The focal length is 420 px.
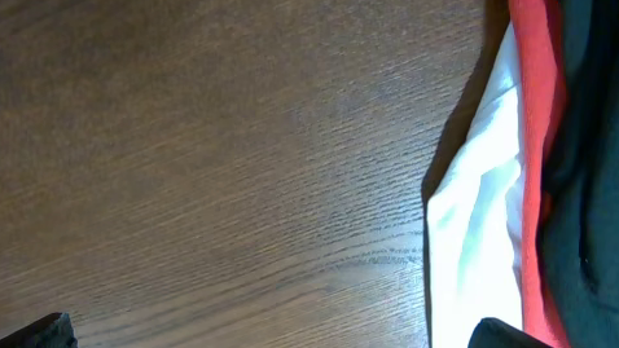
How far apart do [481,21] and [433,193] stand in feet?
0.274

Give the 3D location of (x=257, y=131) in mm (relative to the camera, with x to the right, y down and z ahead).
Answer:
(-25, -20, 200)

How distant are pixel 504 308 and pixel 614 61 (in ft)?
0.444

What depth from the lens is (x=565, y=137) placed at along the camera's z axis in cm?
19.8

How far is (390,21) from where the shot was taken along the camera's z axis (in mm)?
194

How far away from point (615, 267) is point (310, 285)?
14.8 cm

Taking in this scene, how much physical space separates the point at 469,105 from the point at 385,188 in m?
0.056

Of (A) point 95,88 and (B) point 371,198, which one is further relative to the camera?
(B) point 371,198

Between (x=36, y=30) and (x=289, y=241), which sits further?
(x=289, y=241)

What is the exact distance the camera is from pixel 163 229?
0.684 feet

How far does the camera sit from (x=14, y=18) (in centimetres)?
17.3

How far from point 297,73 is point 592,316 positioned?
195 millimetres

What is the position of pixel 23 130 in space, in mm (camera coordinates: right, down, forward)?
(-135, -21, 186)

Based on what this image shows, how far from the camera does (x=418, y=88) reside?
0.204m

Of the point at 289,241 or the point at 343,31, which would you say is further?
the point at 289,241

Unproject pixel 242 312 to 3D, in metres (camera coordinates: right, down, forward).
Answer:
(-0.037, 0.076, 0.227)

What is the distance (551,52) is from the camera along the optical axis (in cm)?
18.7

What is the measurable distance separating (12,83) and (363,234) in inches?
7.24

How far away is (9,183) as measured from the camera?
0.631 ft

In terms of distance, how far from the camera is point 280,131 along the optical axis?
20.2cm

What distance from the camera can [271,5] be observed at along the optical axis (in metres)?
0.185
